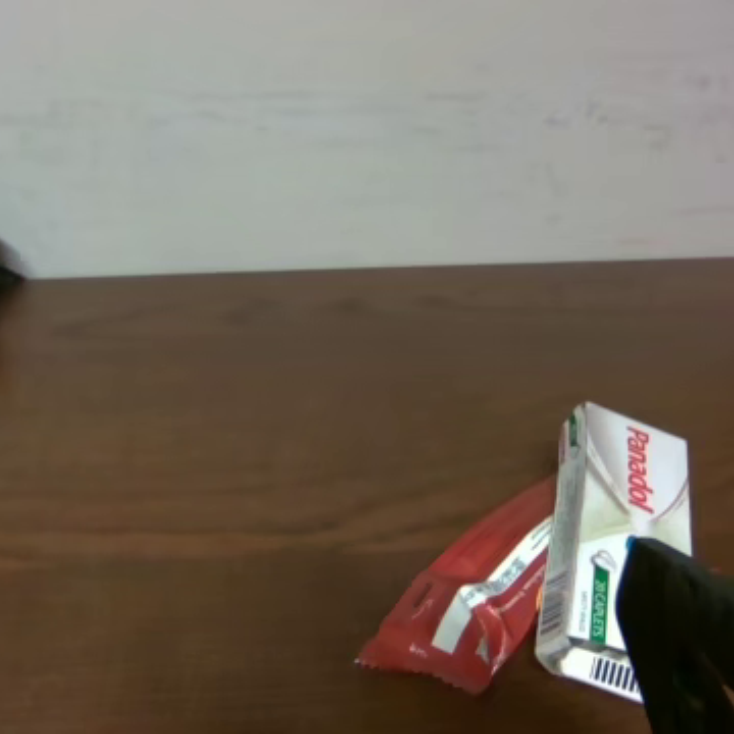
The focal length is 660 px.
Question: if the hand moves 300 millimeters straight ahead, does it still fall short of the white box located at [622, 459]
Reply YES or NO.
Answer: NO

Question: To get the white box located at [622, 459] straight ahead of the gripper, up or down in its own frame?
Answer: down

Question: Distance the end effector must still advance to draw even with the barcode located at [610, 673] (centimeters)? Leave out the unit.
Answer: 10.7

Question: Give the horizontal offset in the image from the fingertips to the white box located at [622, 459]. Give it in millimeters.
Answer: right 159

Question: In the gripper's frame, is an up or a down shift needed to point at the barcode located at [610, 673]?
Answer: down

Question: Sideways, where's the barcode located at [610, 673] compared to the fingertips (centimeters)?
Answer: right 12.7

